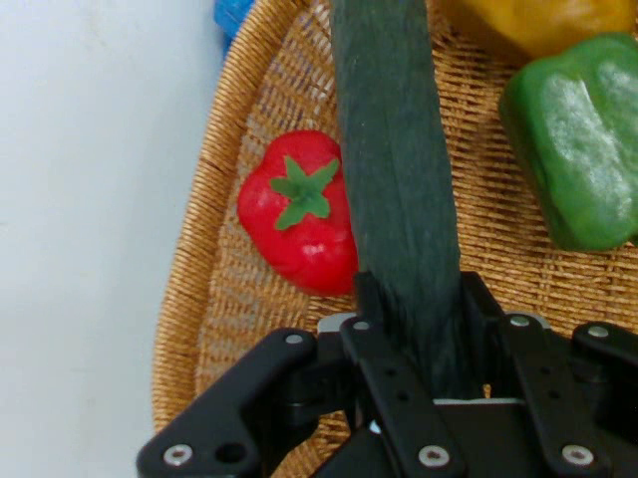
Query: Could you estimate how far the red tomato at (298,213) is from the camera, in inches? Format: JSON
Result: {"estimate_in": 10.8}
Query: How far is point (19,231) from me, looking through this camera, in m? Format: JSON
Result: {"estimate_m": 0.375}
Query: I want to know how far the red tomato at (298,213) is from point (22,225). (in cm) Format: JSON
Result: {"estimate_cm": 20.2}
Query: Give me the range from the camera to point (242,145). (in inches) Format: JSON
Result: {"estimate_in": 12.3}
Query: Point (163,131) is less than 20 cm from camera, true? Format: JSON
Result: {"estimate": false}
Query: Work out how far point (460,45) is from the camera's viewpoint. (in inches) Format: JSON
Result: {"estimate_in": 12.0}
